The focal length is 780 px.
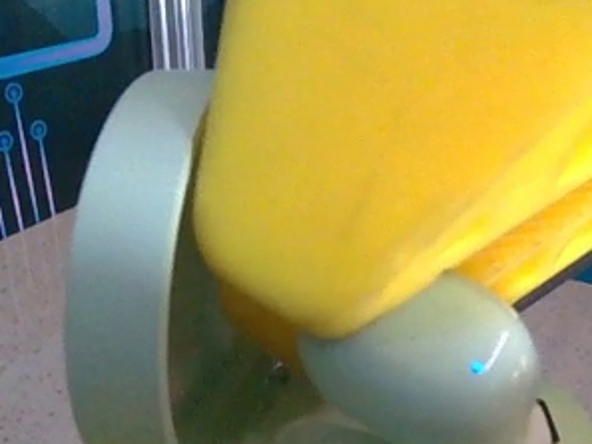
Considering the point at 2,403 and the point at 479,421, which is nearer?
the point at 479,421

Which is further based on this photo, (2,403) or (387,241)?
(2,403)

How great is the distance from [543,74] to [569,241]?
0.041 meters

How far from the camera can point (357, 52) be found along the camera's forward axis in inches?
2.01

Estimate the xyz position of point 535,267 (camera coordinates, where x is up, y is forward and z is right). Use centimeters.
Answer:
(-0.5, 8.0, 2.5)

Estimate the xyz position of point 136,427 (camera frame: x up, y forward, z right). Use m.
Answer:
(-0.016, 0.063, -0.012)

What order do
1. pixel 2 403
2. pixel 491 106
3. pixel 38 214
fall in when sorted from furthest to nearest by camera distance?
pixel 38 214 → pixel 2 403 → pixel 491 106

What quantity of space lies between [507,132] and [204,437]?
41mm

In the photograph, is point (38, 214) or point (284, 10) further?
point (38, 214)

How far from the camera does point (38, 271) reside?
67.4cm

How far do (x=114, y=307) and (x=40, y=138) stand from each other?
724 mm

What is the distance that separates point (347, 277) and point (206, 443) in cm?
2.6

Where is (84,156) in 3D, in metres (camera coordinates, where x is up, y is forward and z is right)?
(0.064, 0.791, -0.202)

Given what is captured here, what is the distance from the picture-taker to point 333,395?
0.060m

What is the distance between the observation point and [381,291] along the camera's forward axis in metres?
0.055

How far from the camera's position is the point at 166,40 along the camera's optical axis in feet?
2.695

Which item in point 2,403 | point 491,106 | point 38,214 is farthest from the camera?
point 38,214

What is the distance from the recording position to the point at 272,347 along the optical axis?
7.0 cm

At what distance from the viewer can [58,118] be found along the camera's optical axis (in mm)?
756

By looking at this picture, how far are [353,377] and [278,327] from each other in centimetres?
1.1

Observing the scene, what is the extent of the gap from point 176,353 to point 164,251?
0.012m

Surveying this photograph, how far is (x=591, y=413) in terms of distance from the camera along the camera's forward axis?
1.588ft

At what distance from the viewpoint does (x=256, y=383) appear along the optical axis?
7.9cm
